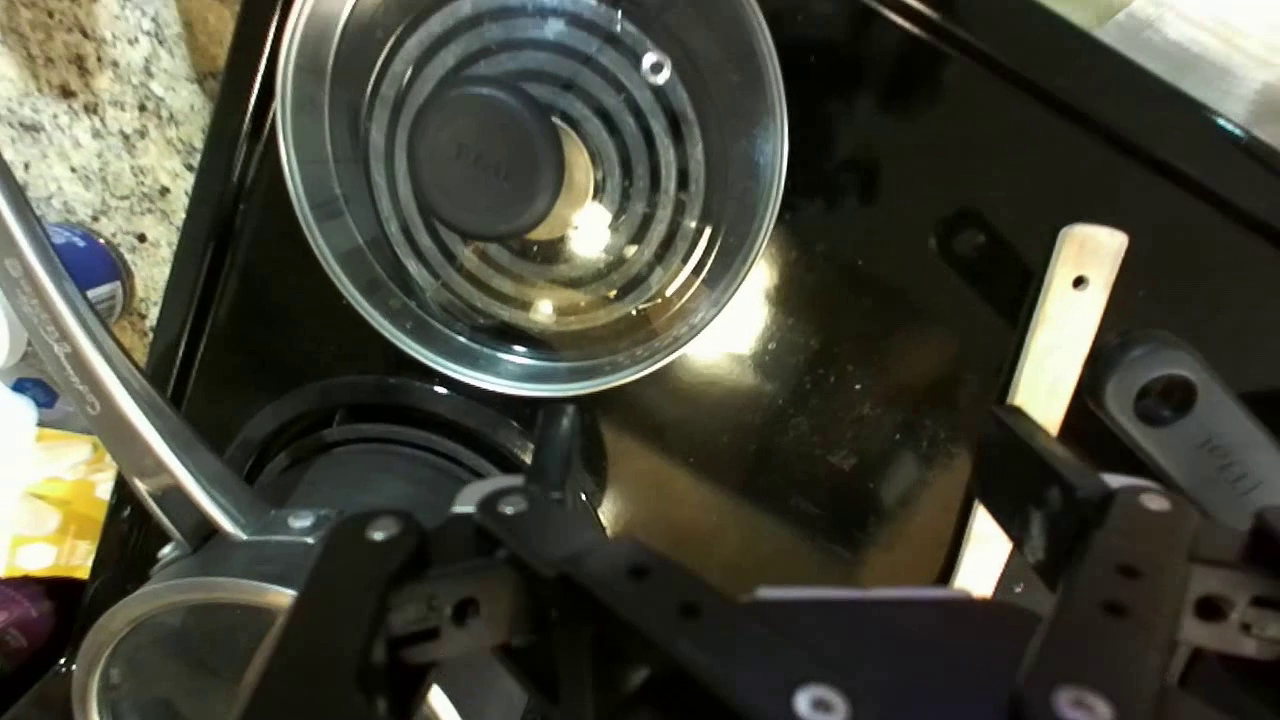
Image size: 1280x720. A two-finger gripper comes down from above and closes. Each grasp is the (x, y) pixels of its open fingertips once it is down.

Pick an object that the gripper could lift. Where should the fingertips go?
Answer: [[467, 47], [542, 250]]

